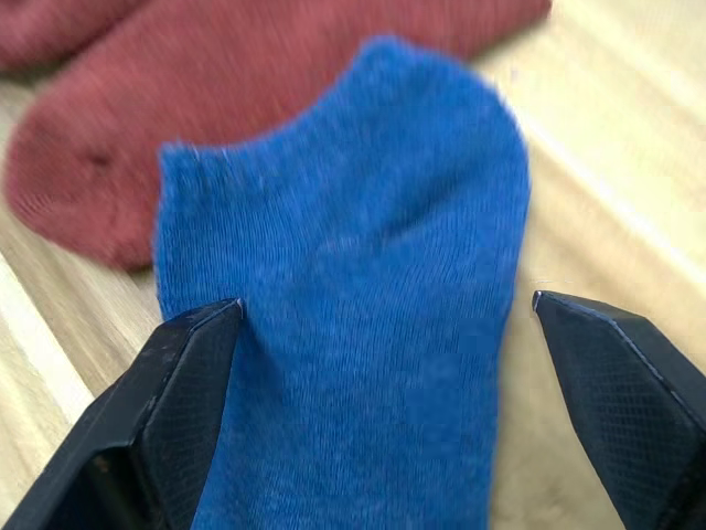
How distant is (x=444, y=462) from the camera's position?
9.2 cm

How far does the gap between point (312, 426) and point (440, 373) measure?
30mm

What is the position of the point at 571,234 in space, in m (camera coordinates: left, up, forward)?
(-0.058, 0.008, 0.115)

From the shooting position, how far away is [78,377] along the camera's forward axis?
11.4 centimetres

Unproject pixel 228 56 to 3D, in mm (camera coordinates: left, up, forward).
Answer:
(37, 61, 125)

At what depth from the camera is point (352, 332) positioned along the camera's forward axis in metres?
0.096

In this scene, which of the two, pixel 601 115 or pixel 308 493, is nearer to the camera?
pixel 308 493

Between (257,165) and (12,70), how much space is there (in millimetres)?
96

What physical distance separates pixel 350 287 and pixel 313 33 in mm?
78

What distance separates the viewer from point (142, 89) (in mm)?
122

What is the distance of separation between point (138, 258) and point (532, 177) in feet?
0.358

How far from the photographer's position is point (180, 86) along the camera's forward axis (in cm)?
12.2

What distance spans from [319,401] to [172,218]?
0.187 feet

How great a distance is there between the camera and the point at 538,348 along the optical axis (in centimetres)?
10.5

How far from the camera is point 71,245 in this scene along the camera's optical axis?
0.117m

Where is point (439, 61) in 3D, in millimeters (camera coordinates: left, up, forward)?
(-23, 57, 120)

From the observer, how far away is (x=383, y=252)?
0.337 feet

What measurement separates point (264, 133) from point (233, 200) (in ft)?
0.078

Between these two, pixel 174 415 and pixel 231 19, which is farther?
pixel 231 19

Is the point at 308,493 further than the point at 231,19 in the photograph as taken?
No

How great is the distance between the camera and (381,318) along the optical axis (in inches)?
3.81
